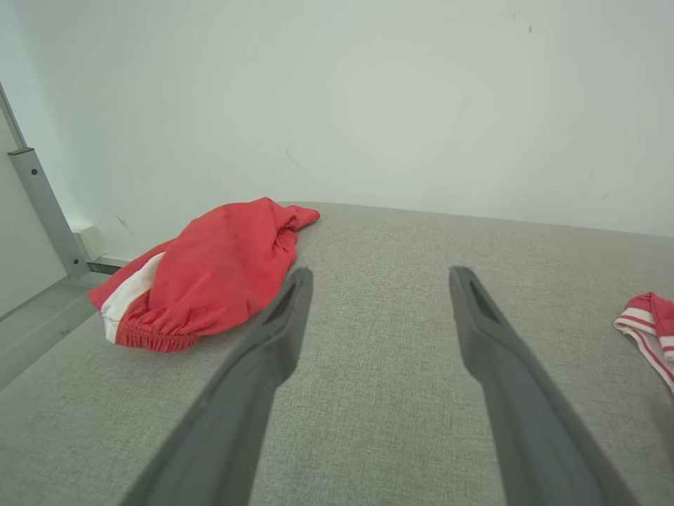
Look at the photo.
Along the viewing axis, the spot at 39,304 lies beyond the spot at 413,36 by 34 centimeters.
Along the viewing axis, the spot at 52,63 lies beyond the spot at 652,161 by 25 centimeters.
Along the viewing axis, the spot at 242,48 lies beyond the spot at 455,54 by 10 centimeters.
A straight line from the spot at 652,161 to the spot at 242,48 would be 71 centimeters long.
